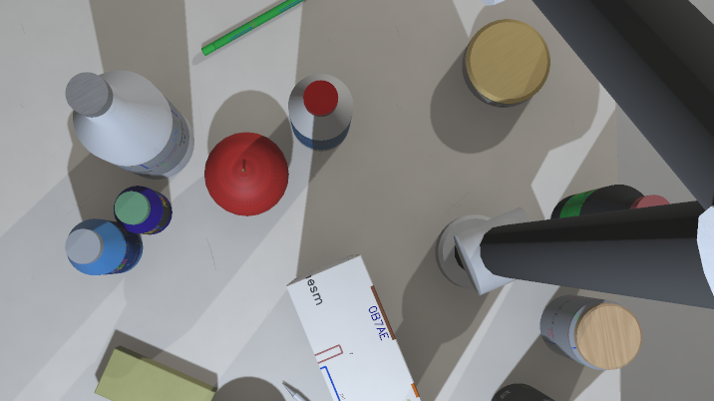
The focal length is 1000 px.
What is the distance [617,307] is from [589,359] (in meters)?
0.051

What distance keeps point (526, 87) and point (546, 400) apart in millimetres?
308

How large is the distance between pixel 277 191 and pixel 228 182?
48 millimetres

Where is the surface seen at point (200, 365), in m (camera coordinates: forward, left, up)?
(0.999, 0.156, -0.165)

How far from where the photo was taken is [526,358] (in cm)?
101.1

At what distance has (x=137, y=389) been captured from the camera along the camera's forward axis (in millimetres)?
966

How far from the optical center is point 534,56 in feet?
3.258

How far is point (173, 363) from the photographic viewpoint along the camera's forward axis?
0.998 metres

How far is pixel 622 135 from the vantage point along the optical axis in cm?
165.6

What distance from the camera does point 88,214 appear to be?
1003mm

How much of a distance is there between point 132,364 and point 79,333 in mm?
71

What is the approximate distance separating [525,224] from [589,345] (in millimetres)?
222

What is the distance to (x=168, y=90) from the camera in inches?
39.89

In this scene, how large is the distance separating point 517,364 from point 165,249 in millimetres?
373

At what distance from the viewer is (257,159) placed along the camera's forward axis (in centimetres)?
94.0

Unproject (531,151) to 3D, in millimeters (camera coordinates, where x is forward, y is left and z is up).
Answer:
(1023, -178, 50)

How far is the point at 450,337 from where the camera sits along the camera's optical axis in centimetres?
100.9

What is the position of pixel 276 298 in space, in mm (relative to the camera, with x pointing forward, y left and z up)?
(1005, 81, -99)
